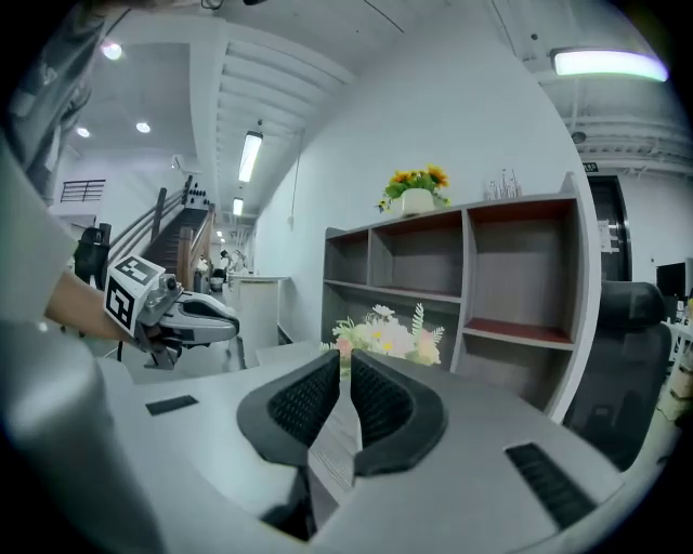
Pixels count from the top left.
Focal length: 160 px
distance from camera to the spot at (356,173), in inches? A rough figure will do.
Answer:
Close to 31in.
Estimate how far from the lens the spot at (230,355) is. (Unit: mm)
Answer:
Estimated at 1173mm.
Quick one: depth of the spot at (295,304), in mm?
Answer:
1387mm or so.
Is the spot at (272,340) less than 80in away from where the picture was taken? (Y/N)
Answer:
Y.
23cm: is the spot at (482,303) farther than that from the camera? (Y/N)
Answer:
Y.
